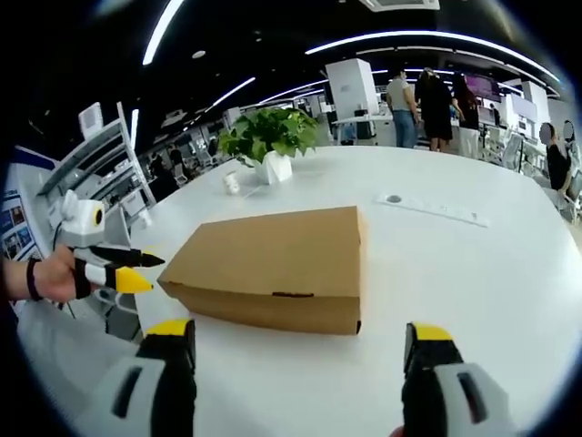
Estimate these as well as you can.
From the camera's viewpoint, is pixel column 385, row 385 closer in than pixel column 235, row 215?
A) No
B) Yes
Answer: B)
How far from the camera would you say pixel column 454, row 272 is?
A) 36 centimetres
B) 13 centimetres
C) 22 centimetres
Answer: C)
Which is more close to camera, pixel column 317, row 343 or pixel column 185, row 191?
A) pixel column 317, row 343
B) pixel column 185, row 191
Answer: A)
